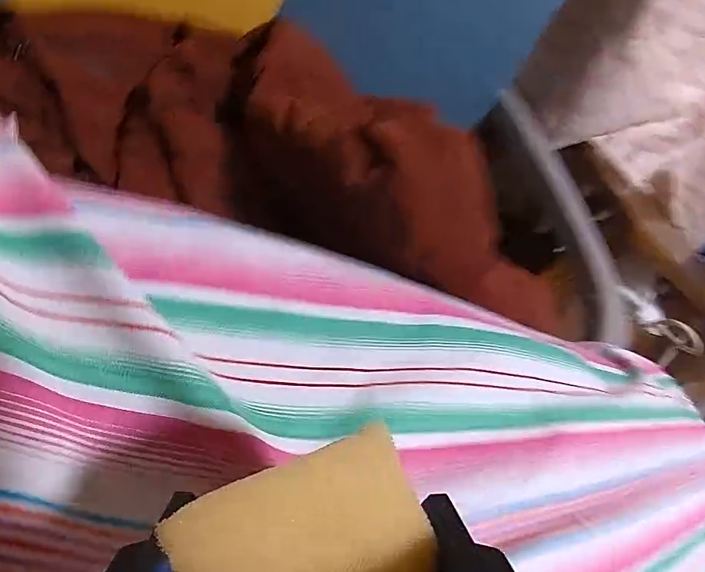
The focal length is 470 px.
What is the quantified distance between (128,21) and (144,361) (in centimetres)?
54.0

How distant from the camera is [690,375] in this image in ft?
5.008

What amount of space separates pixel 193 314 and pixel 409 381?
10.4 cm

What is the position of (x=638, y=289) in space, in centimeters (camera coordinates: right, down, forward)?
(57.3, -1.9, 83.1)

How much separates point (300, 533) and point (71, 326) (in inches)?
4.44

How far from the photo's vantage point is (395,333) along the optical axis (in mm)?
230

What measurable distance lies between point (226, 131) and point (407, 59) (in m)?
0.364

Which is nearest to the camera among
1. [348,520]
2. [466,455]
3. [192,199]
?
[348,520]

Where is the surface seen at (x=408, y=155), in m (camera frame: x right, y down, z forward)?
(0.035, -0.081, 0.282)

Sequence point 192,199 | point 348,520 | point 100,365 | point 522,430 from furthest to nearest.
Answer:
point 192,199 > point 522,430 > point 100,365 > point 348,520

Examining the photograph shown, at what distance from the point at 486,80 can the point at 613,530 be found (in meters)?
0.671

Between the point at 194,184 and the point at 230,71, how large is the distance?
157mm

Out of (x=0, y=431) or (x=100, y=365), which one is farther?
(x=100, y=365)

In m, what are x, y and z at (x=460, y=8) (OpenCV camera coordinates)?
(0.167, -0.425, 0.614)

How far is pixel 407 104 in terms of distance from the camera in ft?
1.812

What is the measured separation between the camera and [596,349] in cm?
42.7

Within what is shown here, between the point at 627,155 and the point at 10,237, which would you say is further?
the point at 627,155

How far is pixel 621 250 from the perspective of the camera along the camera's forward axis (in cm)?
71.4

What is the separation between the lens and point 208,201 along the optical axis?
38.5 centimetres

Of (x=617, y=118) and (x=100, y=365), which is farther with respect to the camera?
(x=617, y=118)

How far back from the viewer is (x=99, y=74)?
40.9 centimetres

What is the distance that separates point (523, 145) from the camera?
66.3 cm

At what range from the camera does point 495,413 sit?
23.9 centimetres
